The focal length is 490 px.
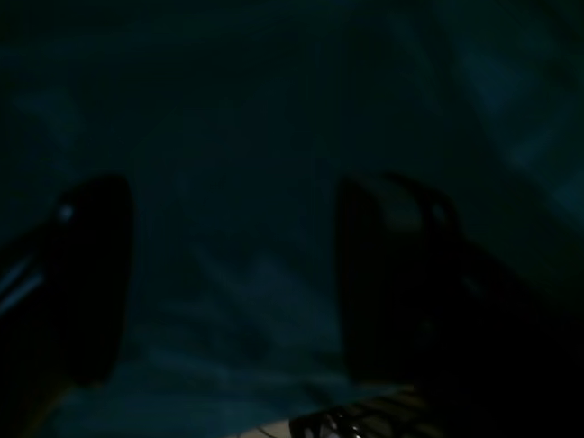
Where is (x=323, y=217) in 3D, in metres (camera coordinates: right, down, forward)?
(0.013, 0.000, 0.216)

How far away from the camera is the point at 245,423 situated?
0.200m

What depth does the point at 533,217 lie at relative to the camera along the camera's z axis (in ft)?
0.733

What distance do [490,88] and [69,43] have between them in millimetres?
198

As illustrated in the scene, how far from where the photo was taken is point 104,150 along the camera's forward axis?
219mm

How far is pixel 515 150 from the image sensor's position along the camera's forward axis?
23.1cm

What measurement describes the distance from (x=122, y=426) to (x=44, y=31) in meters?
0.187

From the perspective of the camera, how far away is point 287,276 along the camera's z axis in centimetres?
20.8

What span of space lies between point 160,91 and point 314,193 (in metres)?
0.086

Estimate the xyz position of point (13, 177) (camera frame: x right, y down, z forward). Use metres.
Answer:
(-0.125, -0.019, 0.212)

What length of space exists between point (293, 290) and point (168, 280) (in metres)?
0.053

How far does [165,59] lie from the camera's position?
23.3 cm

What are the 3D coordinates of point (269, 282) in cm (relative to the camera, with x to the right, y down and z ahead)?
(-1.0, 2.7, 20.7)

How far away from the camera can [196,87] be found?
0.230 m

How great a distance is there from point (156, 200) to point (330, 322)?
9.2 centimetres

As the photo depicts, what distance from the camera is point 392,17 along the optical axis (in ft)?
0.805

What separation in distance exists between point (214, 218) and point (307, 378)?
7.9 cm

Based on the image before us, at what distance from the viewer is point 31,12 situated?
9.26 inches
